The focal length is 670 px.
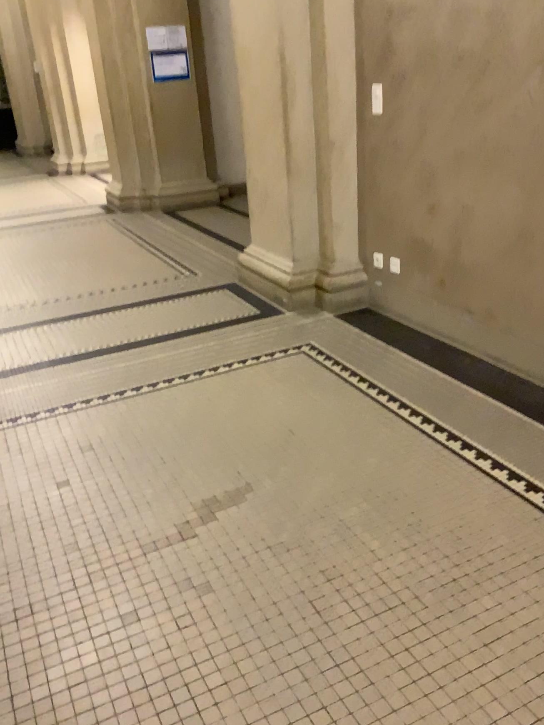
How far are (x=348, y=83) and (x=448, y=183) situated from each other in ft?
2.97

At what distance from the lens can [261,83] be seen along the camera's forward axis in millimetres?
4003

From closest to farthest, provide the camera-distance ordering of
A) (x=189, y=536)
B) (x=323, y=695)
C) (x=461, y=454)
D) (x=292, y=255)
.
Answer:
(x=323, y=695) → (x=189, y=536) → (x=461, y=454) → (x=292, y=255)

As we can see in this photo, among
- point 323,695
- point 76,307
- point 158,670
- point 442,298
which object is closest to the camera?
point 323,695

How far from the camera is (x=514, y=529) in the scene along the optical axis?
205 cm

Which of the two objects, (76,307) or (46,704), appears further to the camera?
(76,307)

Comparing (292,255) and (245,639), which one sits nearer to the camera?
(245,639)

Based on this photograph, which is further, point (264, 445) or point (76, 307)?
point (76, 307)

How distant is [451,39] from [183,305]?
2.18 meters

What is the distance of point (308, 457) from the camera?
252 centimetres

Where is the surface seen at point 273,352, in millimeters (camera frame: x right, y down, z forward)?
(10, -56, 3504)

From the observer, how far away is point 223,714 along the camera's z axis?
1.52 m

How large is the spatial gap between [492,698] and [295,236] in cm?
294

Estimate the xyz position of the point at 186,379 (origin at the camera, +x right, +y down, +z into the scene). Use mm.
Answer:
(-420, 86, 3274)

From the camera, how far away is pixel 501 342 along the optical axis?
311 centimetres

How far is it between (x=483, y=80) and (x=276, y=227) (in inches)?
63.2

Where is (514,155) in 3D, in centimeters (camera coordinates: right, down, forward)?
(101, -87, 278)

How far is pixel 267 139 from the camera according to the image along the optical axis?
4.08 m

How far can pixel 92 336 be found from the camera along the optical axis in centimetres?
392

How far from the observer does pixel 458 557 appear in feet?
6.44

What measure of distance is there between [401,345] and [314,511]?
1.47 m

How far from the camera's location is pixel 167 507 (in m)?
2.29

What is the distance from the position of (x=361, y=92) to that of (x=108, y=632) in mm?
2989
